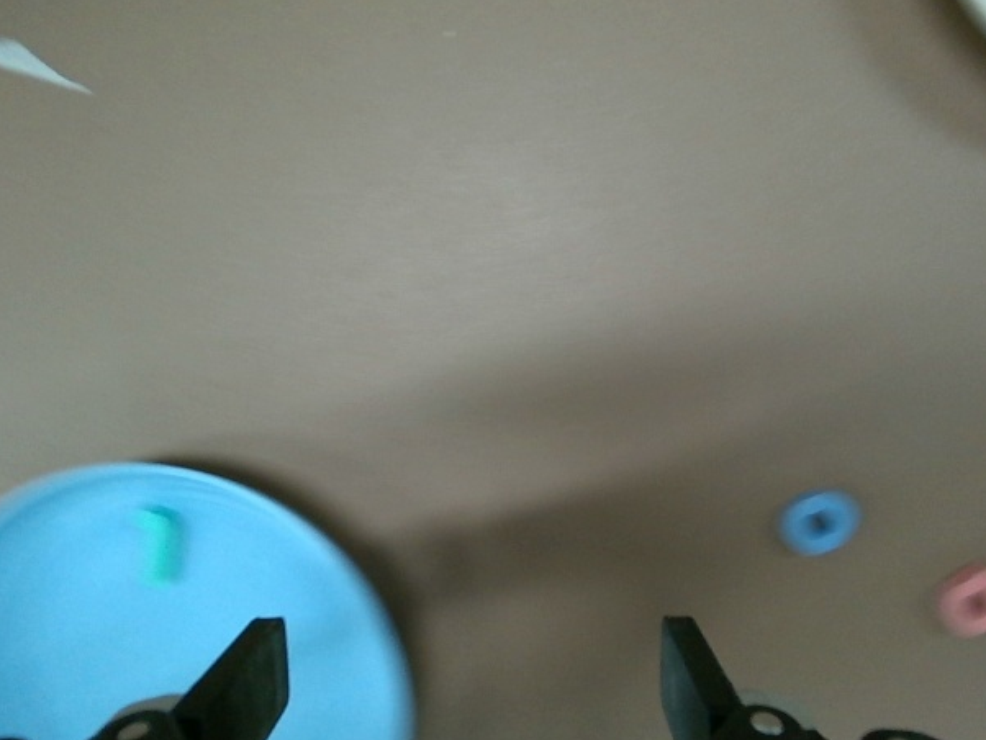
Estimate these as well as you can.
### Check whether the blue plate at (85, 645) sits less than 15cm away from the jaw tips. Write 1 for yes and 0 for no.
0

